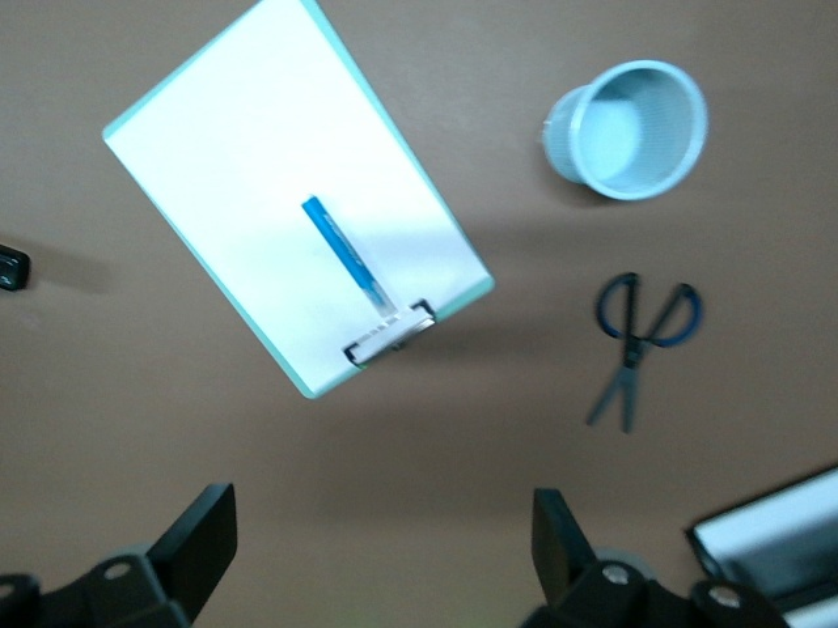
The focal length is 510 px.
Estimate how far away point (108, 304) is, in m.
0.494
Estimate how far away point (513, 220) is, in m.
0.457
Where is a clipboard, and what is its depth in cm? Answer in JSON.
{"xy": [269, 123], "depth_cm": 43.9}
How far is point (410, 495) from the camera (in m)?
0.546
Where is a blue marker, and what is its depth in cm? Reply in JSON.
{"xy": [347, 255], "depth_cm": 45.6}
